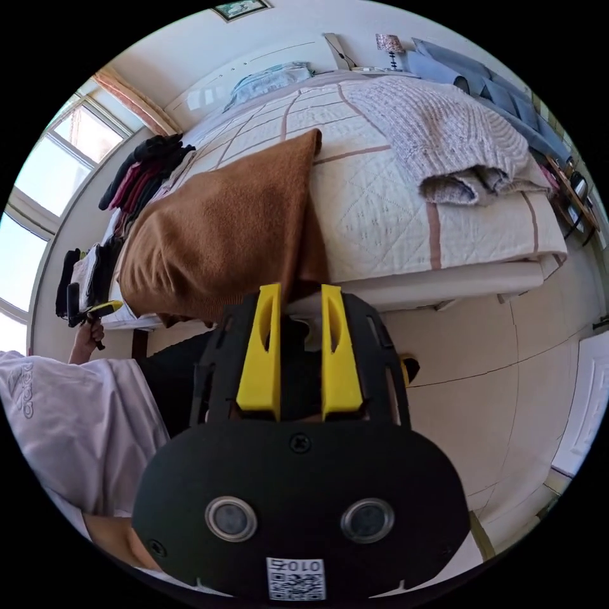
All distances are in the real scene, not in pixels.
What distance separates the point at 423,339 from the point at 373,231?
0.54 meters

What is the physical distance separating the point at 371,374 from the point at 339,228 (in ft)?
0.47

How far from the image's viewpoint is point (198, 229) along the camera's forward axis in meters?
0.19

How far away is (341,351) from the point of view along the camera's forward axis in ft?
0.25

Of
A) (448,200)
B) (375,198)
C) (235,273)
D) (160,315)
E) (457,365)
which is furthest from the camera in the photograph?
(457,365)

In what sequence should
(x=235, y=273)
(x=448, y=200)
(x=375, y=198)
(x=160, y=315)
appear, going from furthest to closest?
(x=160, y=315), (x=235, y=273), (x=375, y=198), (x=448, y=200)

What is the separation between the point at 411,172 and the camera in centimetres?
10.8

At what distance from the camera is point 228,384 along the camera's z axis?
2.53 inches

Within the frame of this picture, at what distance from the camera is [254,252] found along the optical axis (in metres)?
0.18

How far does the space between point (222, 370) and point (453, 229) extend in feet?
0.71

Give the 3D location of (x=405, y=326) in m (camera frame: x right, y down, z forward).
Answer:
(0.351, 0.053, 0.561)

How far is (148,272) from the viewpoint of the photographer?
244 mm

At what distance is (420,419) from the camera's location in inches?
18.55

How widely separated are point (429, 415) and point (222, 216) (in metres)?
0.77

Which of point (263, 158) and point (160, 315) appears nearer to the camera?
point (263, 158)

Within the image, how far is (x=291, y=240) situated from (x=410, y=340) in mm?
562

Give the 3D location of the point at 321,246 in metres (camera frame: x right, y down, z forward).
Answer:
(0.017, -0.065, 0.172)

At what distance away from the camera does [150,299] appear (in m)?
0.27

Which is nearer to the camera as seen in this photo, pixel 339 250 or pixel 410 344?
pixel 339 250

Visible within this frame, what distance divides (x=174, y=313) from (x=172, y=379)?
119 mm

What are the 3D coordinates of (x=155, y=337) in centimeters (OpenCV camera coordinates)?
(-116.1, 20.7, 107.4)

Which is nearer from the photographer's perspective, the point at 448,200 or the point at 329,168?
the point at 448,200

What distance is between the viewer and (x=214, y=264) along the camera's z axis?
0.618ft
